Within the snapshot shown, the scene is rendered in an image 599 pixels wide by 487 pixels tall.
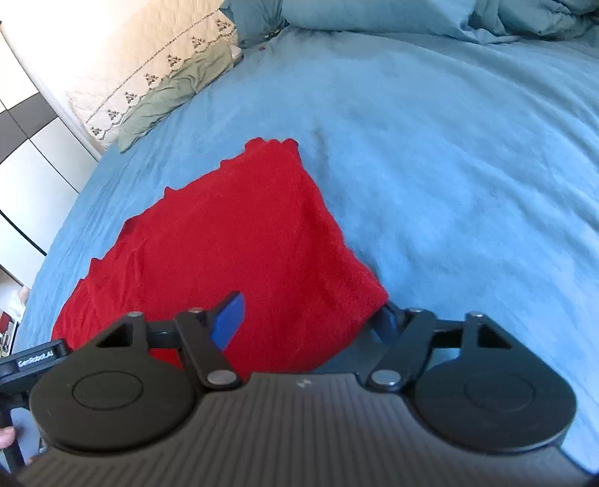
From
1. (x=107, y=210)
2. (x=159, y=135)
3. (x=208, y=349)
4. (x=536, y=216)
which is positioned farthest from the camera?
(x=159, y=135)

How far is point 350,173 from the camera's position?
183 millimetres

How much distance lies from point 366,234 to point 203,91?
0.884 meters

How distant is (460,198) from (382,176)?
53 mm

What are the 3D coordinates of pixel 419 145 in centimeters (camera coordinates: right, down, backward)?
(7.7, -6.0, -16.6)

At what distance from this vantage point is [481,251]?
0.108 meters

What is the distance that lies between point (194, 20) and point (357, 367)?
4.956 feet

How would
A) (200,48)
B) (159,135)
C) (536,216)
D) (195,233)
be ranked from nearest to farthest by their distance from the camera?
(536,216)
(195,233)
(159,135)
(200,48)

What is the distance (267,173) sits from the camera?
189 mm

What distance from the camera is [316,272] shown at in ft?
0.435

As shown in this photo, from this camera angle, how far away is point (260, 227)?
0.524ft

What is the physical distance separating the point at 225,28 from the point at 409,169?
137.0cm

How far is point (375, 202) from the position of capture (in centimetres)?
15.7

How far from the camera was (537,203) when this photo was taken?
0.102 meters

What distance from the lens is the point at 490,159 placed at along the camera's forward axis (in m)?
0.131

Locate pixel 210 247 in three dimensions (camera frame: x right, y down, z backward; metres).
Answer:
(-0.059, 0.008, -0.169)

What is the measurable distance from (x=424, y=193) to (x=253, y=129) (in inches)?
9.44

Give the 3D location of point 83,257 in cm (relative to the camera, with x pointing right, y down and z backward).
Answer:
(-41.1, 4.0, -39.9)

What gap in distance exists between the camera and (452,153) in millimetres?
148

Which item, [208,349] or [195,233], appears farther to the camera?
[195,233]

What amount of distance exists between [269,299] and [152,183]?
369mm

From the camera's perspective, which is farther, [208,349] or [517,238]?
[517,238]
